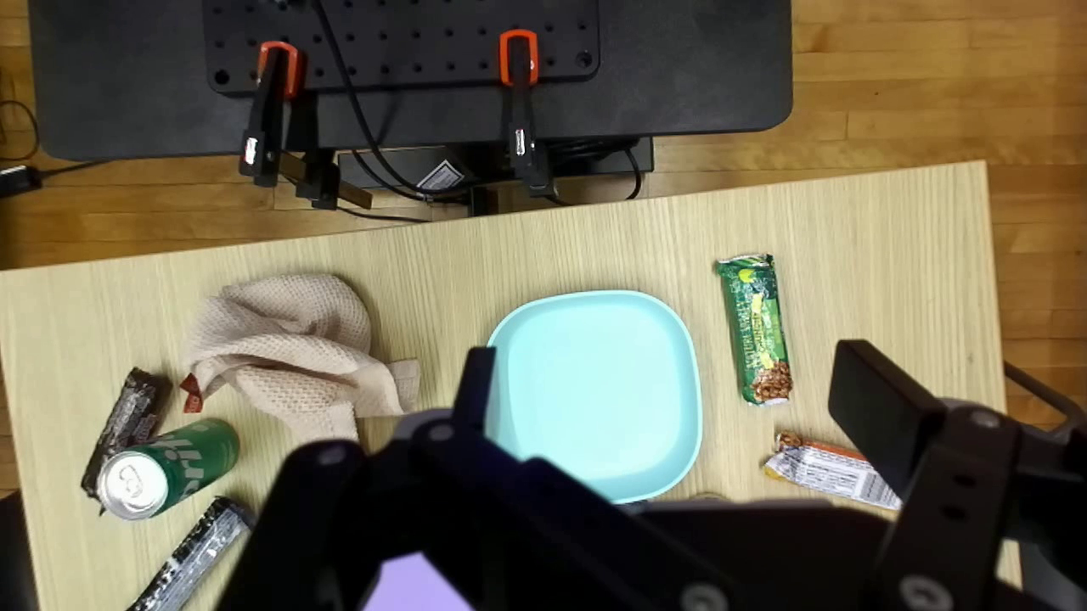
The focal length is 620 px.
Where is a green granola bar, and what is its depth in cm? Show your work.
Location: (749, 278)
Edges: (743, 256), (768, 405)
Apparent size = √((768 - 743)² + (405 - 256)²) = 151 px
Real size ≈ 13.0 cm
Depth = focal length · real size / apparent size = 620 · 13.0 / 151 = 53.4 cm
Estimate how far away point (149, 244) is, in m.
1.313
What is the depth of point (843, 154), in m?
1.325
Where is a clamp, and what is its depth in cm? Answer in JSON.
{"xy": [519, 45], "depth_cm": 48.1}
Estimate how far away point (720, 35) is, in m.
0.500
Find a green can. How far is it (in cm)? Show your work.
Location: (153, 473)
Edges: (156, 438), (181, 500)
Apparent size = √((181 - 156)² + (500 - 438)²) = 67 px
Real size ≈ 5.3 cm
Depth = focal length · real size / apparent size = 620 · 5.3 / 67 = 49.0 cm
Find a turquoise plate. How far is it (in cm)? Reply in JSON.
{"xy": [594, 408], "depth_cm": 56.2}
